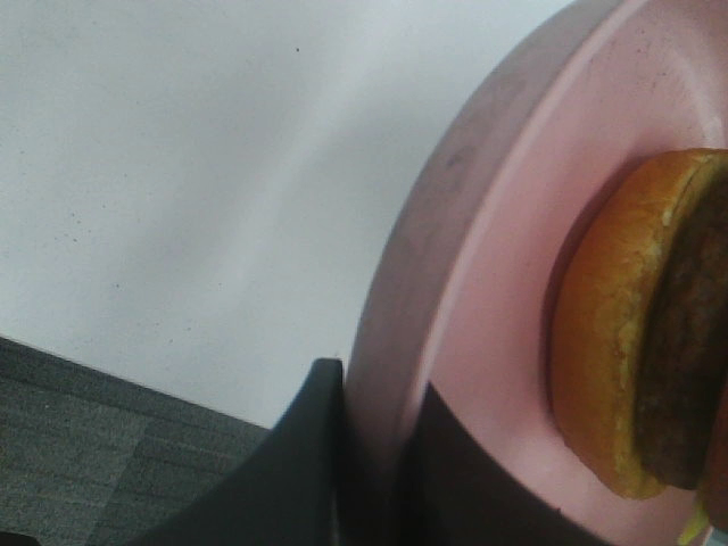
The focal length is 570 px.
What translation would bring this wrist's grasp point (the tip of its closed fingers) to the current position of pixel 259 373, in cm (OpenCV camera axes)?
(-4.8, 2.4, 14.1)

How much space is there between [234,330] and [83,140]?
3.83 inches

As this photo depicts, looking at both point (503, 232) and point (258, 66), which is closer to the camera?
point (503, 232)

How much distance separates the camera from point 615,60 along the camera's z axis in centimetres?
12.9

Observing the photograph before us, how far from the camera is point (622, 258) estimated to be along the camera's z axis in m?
0.132

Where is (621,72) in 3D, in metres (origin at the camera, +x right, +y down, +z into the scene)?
(0.059, -0.042, 0.132)

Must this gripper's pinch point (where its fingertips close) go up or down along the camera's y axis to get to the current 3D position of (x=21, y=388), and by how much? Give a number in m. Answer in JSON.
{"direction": "down", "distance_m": 0.177}

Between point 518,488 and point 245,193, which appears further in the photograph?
point 245,193

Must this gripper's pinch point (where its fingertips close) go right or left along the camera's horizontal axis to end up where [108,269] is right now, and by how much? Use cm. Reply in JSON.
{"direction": "left", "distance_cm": 9.5}

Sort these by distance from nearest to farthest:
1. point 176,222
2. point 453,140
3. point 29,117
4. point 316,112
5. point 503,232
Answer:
point 453,140 < point 503,232 < point 29,117 < point 176,222 < point 316,112

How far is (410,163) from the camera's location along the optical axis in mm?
298

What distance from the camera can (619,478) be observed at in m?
0.133

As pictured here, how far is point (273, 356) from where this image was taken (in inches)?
10.43

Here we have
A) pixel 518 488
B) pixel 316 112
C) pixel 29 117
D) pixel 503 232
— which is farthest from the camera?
pixel 316 112

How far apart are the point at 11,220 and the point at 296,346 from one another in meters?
0.130

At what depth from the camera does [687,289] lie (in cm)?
12.3

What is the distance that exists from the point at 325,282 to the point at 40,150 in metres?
0.133

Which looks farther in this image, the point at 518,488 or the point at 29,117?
the point at 29,117

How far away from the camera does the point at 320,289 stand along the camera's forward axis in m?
0.275

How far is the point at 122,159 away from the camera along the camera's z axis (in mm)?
209

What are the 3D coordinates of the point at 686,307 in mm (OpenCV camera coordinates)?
(68, 12, 121)

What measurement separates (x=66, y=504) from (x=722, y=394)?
107.9 centimetres

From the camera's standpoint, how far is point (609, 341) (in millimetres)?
128

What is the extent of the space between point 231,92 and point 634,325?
0.570 feet

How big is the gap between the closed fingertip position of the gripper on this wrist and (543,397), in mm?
52

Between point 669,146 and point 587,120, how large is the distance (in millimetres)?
39

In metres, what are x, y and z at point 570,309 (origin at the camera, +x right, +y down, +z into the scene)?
(0.050, 0.014, 0.139)
